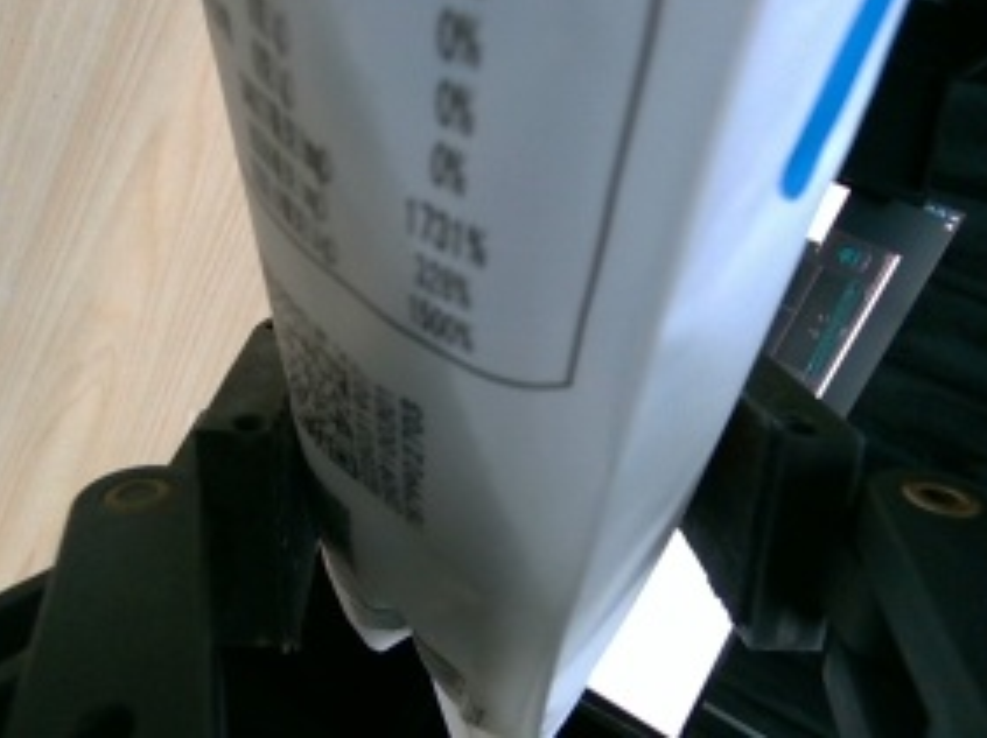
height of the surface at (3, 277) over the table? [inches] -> 0.0
